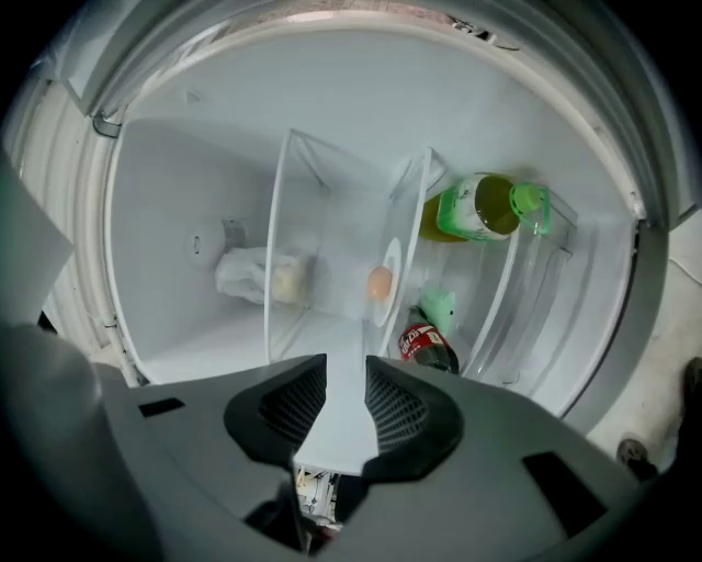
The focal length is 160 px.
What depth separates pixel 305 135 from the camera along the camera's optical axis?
19.9 centimetres

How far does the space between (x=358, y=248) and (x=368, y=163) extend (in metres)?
0.26

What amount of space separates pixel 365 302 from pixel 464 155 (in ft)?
1.49

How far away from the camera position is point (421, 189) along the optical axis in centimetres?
19.5

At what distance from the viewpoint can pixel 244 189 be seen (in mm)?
361

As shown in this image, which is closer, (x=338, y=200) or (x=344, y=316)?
(x=338, y=200)

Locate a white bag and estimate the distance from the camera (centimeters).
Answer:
(258, 273), 35.0 centimeters

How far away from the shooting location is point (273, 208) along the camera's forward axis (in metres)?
0.21

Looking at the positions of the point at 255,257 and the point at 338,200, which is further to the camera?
the point at 338,200

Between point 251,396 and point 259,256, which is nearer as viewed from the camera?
point 251,396

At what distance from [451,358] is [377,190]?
42.9 cm

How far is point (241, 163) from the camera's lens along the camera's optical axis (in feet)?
0.99

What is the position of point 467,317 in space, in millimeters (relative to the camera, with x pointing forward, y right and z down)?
(471, 384, 129)

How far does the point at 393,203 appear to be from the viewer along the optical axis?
1.469 feet

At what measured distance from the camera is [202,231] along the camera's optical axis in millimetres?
276

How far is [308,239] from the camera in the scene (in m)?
0.50

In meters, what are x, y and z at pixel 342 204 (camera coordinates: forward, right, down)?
(0.470, -0.024, -0.221)

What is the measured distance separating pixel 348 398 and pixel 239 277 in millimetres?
337
